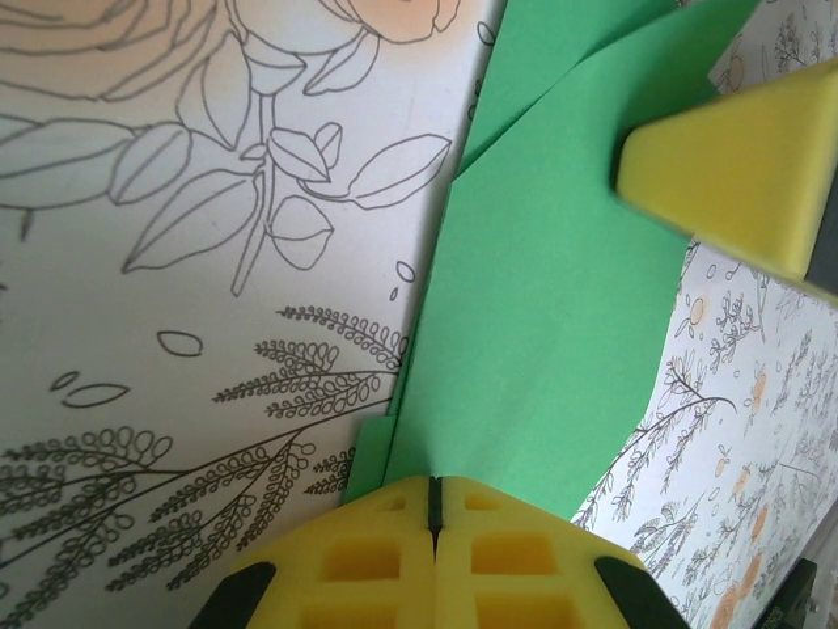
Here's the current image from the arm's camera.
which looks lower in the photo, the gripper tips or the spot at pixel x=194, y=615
the spot at pixel x=194, y=615
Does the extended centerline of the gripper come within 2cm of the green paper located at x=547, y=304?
nope
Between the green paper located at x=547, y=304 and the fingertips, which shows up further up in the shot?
the green paper located at x=547, y=304
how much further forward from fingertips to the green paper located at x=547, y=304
approx. 2.5cm
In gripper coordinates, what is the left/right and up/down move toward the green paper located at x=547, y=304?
right by 2.3cm; up by 2.9cm
